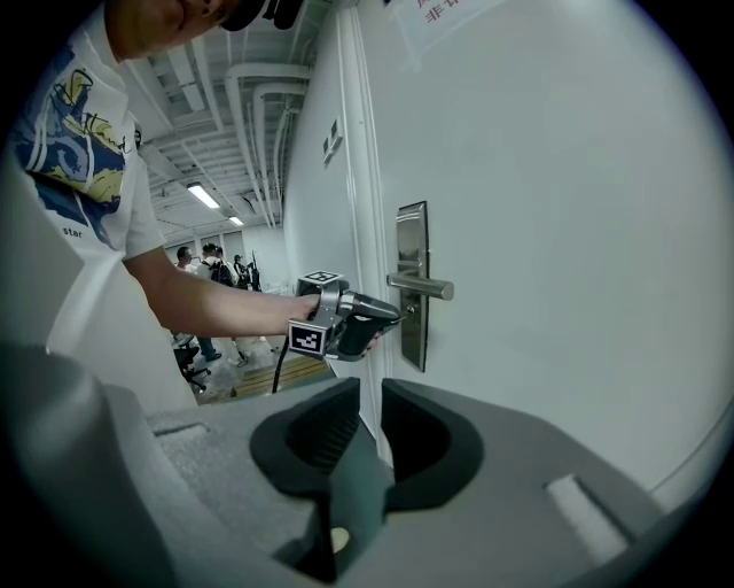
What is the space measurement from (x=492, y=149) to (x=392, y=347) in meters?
0.423

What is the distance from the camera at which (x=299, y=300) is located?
0.899ft

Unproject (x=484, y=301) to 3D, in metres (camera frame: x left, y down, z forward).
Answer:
(-0.147, 0.011, 0.197)

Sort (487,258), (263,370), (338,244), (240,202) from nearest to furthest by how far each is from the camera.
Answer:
(487,258) → (338,244) → (263,370) → (240,202)

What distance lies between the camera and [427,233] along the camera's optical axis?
259 millimetres

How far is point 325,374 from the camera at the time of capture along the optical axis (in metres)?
1.416

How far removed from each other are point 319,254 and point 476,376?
34.58 inches

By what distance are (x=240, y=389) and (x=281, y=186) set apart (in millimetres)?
2638

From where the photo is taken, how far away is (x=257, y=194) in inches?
85.96

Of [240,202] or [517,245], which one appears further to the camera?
[240,202]

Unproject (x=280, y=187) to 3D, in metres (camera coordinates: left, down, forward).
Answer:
(1.308, -1.564, 2.191)

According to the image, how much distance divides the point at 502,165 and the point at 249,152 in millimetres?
2106

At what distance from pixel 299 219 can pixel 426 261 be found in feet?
4.512

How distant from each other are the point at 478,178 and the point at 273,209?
3.865 metres

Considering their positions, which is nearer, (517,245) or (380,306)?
(517,245)

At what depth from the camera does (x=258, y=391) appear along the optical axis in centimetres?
126.4

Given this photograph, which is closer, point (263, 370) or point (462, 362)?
point (462, 362)

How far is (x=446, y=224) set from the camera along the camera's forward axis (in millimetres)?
224

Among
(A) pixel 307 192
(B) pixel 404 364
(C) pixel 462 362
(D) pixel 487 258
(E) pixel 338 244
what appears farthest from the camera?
(A) pixel 307 192

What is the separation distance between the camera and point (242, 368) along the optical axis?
67.17 inches

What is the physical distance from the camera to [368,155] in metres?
0.336

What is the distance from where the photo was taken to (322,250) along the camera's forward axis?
2.739 ft

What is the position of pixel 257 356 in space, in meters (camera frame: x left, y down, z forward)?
(1.475, 0.844, 2.008)
